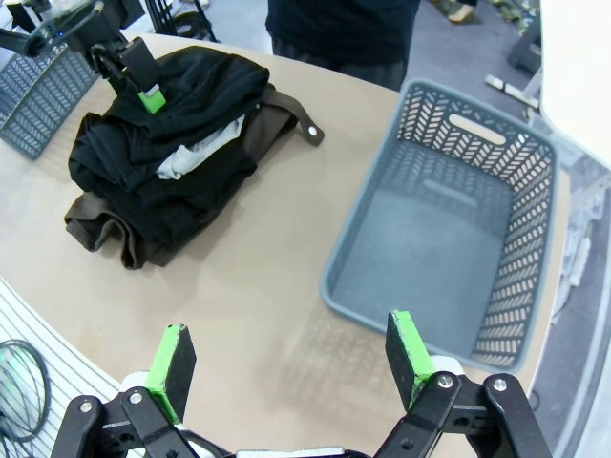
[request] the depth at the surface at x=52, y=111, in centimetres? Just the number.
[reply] 52.7
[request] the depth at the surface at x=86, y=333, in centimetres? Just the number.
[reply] 43.0
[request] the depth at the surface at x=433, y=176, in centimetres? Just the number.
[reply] 48.0
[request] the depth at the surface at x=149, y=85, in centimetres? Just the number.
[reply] 32.2
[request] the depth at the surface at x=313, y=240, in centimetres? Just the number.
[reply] 46.1
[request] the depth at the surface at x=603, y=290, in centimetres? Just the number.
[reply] 123.9
